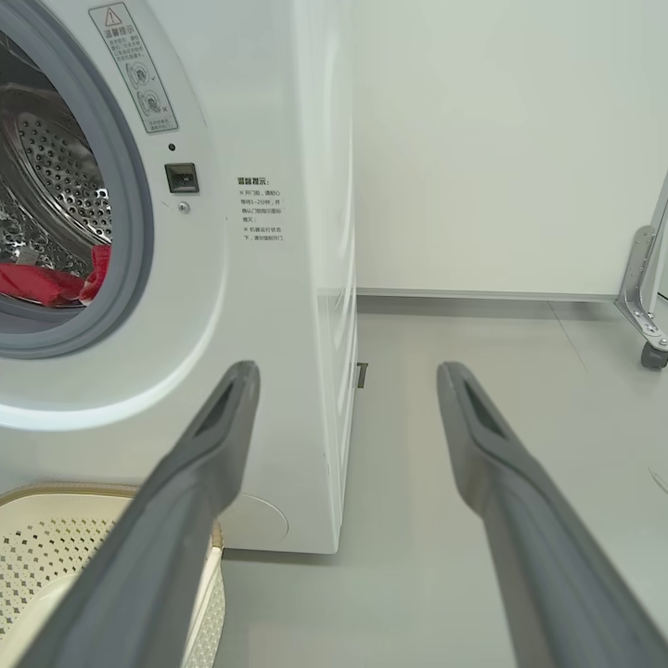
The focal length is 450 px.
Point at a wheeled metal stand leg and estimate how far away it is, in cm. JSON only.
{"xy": [653, 358], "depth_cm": 84.8}
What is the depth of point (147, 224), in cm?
35.6
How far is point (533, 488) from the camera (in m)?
0.08
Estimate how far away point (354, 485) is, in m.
0.67
